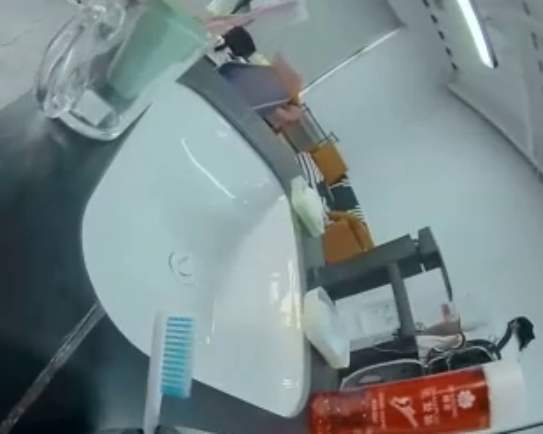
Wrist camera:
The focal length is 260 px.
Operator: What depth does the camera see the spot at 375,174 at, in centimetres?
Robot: I'd say 390.5 centimetres.
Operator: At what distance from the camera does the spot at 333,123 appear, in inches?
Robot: Approximately 175.8 inches.
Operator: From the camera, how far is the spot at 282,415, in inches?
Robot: 8.6 inches, roughly.
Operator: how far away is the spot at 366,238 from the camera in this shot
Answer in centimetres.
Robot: 297.2 centimetres.
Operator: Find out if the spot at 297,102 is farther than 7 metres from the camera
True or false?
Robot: False.
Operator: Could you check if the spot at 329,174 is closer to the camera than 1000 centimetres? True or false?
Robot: True.
